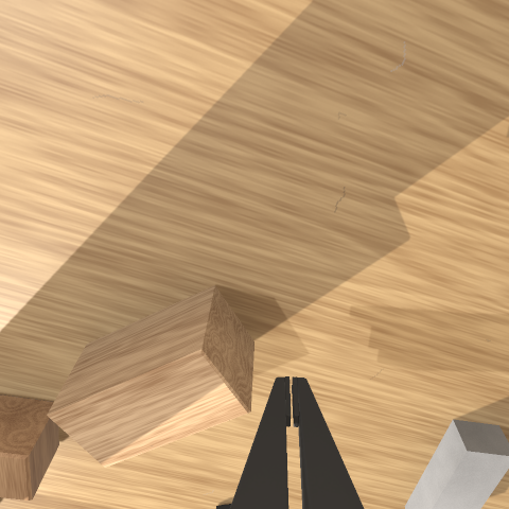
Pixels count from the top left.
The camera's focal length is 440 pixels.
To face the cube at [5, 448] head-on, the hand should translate one hundred forty-seven millimetres to the left and seventy-one millimetres down.
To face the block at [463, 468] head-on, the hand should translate one hundred six millimetres to the right and one hundred ten millimetres down.
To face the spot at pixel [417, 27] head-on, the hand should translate forty-nine millimetres to the right and one hundred twenty-four millimetres up.
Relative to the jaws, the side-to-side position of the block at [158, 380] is fifty-six millimetres to the left.
